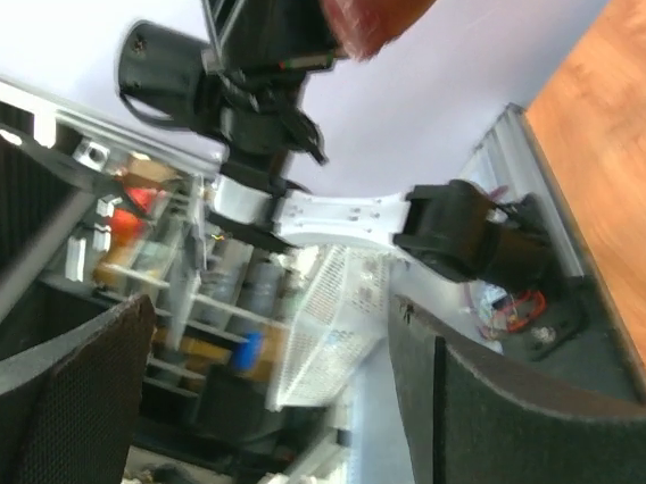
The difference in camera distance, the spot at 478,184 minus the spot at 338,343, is -16.0 centimetres.
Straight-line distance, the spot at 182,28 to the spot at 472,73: 42.0 centimetres.
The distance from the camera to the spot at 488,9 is 64.6 centimetres.
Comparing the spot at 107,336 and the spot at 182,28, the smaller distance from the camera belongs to the spot at 107,336.
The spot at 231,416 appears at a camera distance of 321.2 centimetres.
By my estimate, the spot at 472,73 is 70.4 centimetres from the camera.
